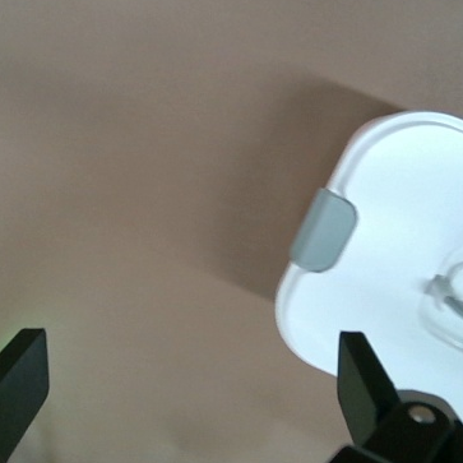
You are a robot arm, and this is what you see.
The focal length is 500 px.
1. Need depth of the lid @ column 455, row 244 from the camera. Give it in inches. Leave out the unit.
14.9
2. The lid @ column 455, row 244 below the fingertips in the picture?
no
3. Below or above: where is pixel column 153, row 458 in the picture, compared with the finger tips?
below
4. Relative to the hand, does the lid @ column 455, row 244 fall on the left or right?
right
